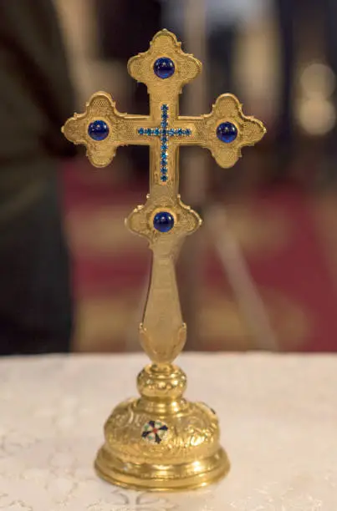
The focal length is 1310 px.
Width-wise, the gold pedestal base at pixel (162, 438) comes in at 87 mm.
